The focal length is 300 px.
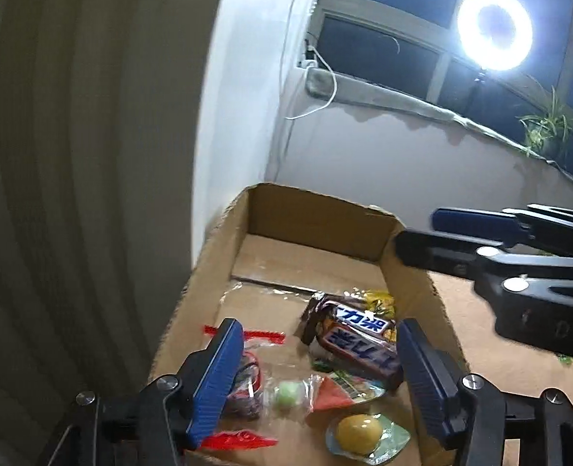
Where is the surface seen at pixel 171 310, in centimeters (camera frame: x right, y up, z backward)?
(-8.3, -5.4, -19.8)

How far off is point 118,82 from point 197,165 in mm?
64

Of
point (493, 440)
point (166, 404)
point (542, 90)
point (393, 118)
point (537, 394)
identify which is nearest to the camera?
point (493, 440)

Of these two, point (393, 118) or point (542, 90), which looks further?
point (542, 90)

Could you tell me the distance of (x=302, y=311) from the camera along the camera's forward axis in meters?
0.25

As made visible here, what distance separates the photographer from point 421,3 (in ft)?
3.56

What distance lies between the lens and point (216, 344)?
98 millimetres

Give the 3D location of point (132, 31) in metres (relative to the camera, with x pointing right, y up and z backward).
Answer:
(-0.077, 0.097, -0.107)

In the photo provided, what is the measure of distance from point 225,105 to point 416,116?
691 millimetres

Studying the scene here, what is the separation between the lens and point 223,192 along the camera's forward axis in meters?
0.28

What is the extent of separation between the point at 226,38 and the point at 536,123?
1003 millimetres

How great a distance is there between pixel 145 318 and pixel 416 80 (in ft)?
5.34

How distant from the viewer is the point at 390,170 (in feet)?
2.63

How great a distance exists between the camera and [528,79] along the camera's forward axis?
3.638ft

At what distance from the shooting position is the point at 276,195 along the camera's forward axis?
12.25 inches

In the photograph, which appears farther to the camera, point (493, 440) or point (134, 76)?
point (134, 76)

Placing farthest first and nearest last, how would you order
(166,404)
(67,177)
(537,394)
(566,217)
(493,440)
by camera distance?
(537,394), (67,177), (566,217), (166,404), (493,440)

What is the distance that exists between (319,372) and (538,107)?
1.91m

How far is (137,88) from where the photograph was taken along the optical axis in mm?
122

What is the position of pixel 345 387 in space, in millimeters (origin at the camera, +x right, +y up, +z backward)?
(36, -97, -168)

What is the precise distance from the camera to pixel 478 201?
2.698ft

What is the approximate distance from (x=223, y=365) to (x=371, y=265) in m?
0.26

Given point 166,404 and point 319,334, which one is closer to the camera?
point 166,404
